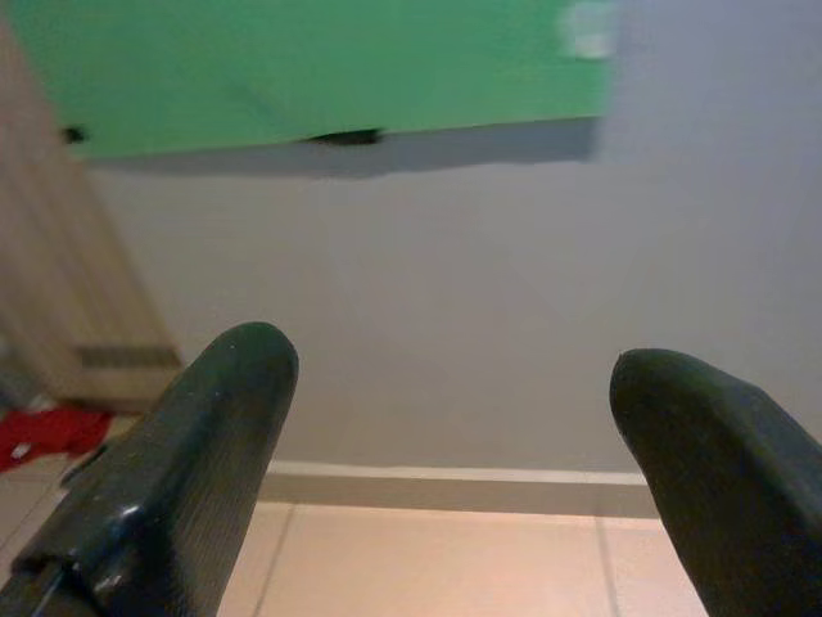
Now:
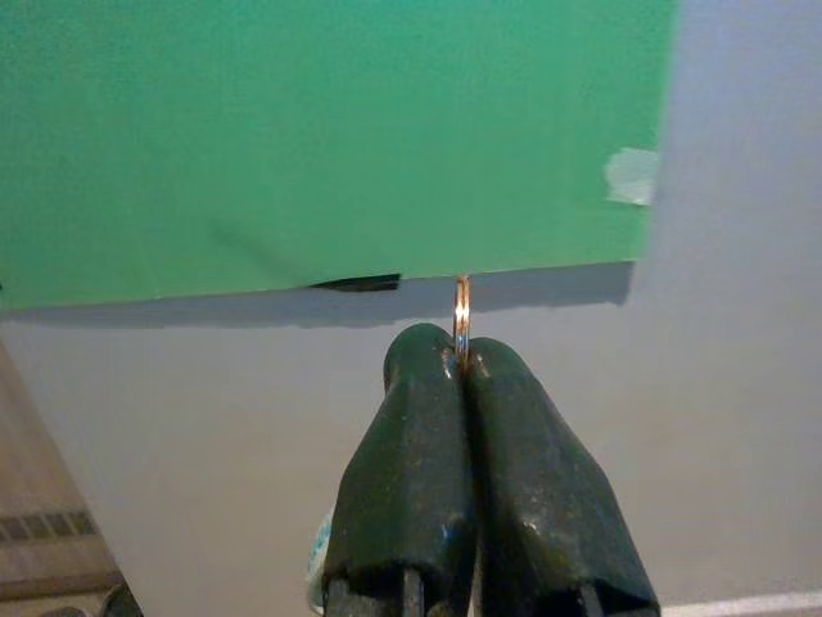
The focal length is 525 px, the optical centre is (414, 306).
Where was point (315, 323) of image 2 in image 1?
[315, 175]
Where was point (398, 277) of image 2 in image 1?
[376, 132]
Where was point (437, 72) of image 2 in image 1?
out of view
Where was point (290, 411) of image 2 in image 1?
[304, 255]
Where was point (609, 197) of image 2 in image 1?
[564, 51]
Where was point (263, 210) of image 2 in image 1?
[262, 70]
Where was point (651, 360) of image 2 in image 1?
[625, 222]
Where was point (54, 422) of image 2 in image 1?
[132, 255]
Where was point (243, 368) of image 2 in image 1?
[263, 214]
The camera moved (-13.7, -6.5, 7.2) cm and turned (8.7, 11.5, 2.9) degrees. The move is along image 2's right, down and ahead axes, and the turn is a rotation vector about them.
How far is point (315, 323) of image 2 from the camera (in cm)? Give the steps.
Same point in image 1: (315, 175)
Lens distortion: small
Corrected for the turn = (315, 175) rotated by (-8.7, -11.5, -2.9) degrees = (199, 260)
Parallax in x = 199 - 315 = -116 px
Pixels from centre = 199 - 414 = -215 px
Depth = (focal length * move right - pixels from centre * move ahead) / parallax = (525 * (-13.7) - (-215) * 7.2) / (-116) = (-7192.5 - (-1548)) / (-116) = -5644.5 / (-116) = 48.7 cm
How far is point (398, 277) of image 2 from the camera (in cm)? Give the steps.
Same point in image 1: (376, 132)
Lens distortion: small
Corrected for the turn = (376, 132) rotated by (-8.7, -11.5, -2.9) degrees = (264, 217)
Parallax in x = 264 - 398 = -134 px
Pixels from centre = 264 - 414 = -150 px
Depth = (focal length * move right - pixels from centre * move ahead) / parallax = (525 * (-13.7) - (-150) * 7.2) / (-134) = (-7192.5 - (-1080)) / (-134) = -6112.5 / (-134) = 45.6 cm
